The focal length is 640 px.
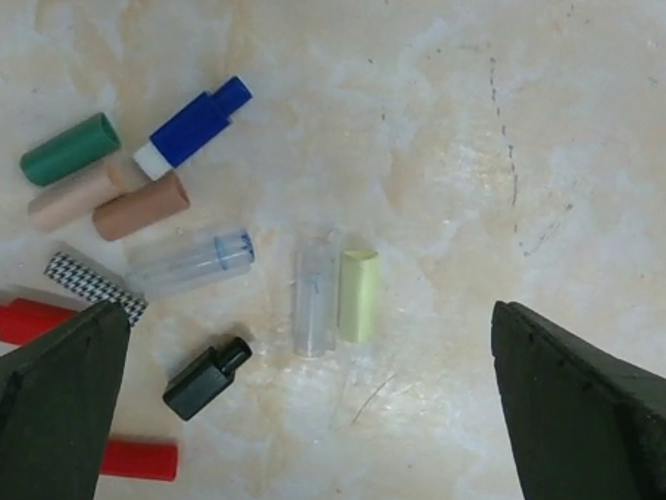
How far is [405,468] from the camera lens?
242mm

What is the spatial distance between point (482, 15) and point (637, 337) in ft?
0.418

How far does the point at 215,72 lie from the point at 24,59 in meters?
0.061

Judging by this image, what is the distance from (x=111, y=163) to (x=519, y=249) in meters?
0.142

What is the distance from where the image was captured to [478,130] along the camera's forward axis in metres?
0.212

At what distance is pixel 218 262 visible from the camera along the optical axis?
0.218 metres

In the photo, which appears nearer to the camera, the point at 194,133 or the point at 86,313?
the point at 86,313

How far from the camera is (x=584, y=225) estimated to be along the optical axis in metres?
0.222

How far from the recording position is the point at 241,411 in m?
0.232

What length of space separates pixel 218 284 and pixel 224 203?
1.13 inches

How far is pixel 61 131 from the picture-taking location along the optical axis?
0.204m

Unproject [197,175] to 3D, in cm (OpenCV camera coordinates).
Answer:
(-4.5, -2.5, 21.0)

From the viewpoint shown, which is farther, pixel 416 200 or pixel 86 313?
pixel 416 200

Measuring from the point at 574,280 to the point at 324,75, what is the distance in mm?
113

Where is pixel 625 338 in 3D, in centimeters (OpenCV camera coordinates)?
(10.6, 3.2, 23.4)

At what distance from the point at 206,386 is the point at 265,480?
50 mm

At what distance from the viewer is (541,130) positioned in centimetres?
21.3

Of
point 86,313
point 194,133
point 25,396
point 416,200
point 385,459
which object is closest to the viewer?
point 25,396

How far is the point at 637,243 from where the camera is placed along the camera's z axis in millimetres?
225

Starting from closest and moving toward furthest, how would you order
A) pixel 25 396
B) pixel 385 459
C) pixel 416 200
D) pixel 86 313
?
1. pixel 25 396
2. pixel 86 313
3. pixel 416 200
4. pixel 385 459

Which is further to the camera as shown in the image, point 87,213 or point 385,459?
point 385,459

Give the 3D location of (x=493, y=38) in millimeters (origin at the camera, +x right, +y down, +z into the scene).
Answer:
(51, -68, 205)

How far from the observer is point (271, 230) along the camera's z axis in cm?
21.6
